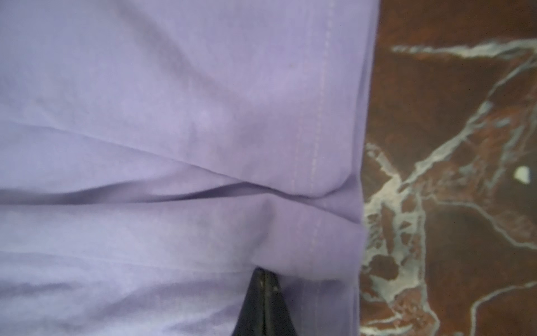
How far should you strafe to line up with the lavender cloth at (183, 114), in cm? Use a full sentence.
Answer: The left/right gap between the gripper fingers and the lavender cloth at (183, 114) measures 3.3 cm left.
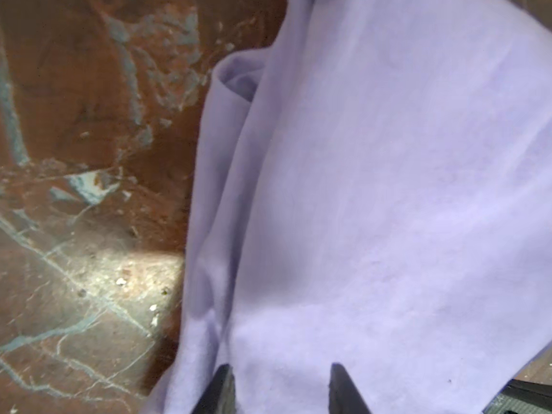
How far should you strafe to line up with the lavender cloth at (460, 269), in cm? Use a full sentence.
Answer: The left/right gap between the gripper fingers and the lavender cloth at (460, 269) measures 7.7 cm right.
